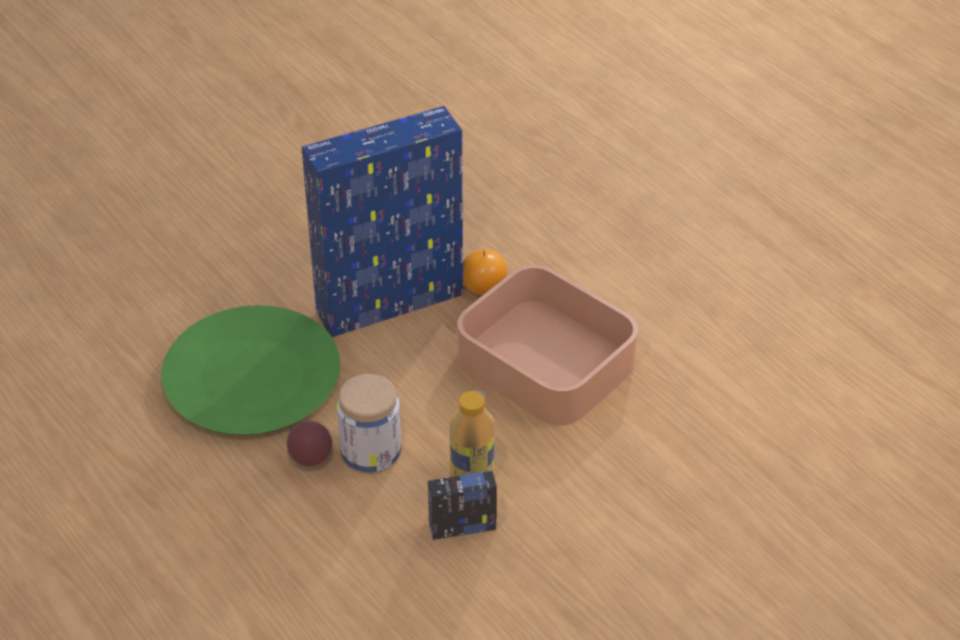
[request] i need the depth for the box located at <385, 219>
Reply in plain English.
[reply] Along the camera's viewing axis, the box located at <385, 219> is 7.3 ft out.
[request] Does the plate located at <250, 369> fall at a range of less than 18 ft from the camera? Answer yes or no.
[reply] yes
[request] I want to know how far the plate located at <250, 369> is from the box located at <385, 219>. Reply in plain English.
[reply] The distance separating the plate located at <250, 369> and the box located at <385, 219> is roughly 0.9 ft.
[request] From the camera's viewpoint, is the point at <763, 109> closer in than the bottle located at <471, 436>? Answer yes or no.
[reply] no
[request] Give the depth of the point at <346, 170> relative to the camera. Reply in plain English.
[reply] The distance between the camera and the point at <346, 170> comes out to 7.0 ft.
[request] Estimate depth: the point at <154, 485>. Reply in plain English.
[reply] Along the camera's viewing axis, the point at <154, 485> is 7.0 ft out.
